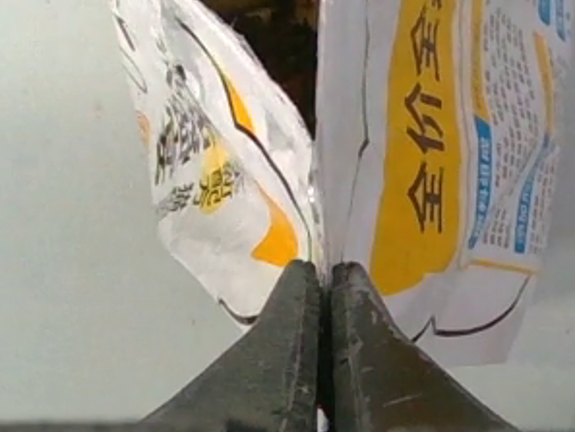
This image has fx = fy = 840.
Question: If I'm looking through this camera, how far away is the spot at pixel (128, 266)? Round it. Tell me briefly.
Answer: Roughly 44 centimetres from the viewpoint.

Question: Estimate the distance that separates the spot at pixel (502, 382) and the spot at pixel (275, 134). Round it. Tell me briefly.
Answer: About 29 centimetres.

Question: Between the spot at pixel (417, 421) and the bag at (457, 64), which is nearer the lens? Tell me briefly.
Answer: The spot at pixel (417, 421), it seems.

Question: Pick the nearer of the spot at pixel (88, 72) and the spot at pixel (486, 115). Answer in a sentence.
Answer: The spot at pixel (486, 115) is in front.

